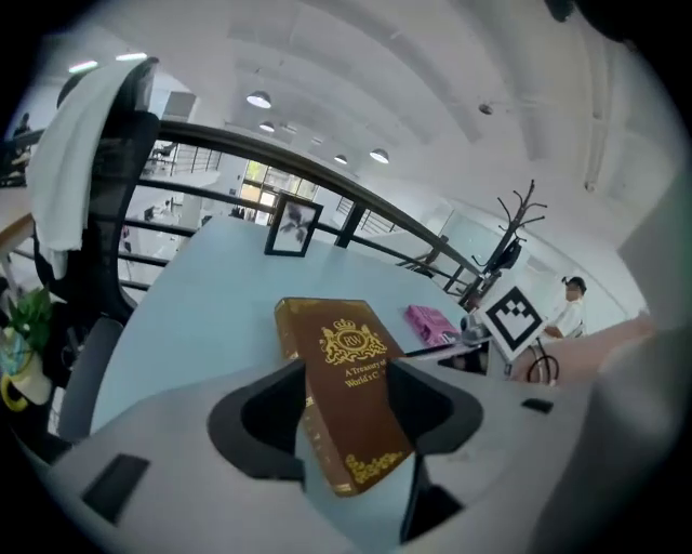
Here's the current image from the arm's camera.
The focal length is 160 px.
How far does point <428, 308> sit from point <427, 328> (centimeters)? 11 centimeters
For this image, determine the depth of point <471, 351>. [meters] 0.16 meters
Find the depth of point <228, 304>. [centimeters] 21 centimeters
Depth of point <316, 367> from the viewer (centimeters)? 15 centimeters
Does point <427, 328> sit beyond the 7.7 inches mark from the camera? Yes
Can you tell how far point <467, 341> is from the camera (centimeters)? 17 centimeters
